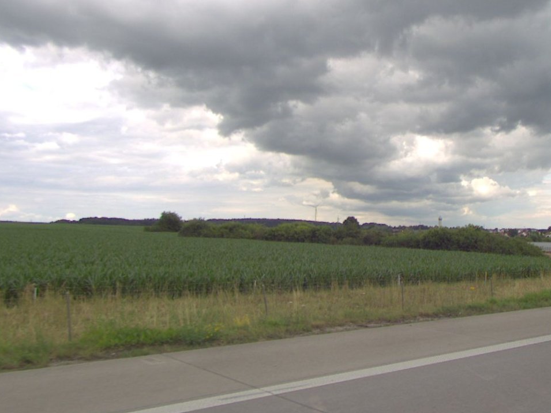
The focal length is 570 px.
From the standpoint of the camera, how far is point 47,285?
22268 mm

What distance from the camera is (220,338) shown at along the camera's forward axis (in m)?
9.12

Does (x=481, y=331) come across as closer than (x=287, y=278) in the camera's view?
Yes

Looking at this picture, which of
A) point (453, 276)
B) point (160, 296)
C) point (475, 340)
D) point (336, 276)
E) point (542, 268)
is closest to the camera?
point (475, 340)

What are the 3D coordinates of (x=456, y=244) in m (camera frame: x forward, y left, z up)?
(76.88, -25.07, -4.95)

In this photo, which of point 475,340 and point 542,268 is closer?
point 475,340

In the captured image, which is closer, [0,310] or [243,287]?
[0,310]

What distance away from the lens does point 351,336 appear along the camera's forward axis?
9320mm

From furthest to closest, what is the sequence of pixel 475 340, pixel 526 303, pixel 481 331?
1. pixel 526 303
2. pixel 481 331
3. pixel 475 340

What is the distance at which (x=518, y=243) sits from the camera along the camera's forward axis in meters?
72.1

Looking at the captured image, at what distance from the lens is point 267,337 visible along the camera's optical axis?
9.24 m

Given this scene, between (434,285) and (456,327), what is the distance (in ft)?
71.5

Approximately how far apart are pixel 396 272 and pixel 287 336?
962 inches

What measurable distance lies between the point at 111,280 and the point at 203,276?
392cm

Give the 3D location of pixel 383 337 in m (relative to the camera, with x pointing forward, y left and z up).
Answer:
(9.14, -1.77, -2.07)

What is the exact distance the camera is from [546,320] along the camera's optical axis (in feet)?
36.0

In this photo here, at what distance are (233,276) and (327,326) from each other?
17.0m

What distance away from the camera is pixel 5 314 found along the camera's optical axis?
1918 cm

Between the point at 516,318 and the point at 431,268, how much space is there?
24.7 metres

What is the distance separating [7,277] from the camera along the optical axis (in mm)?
22156

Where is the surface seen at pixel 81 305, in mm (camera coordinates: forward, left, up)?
(20489, 6633, -3322)

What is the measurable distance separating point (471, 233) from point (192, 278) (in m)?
59.0

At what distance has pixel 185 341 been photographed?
8880mm
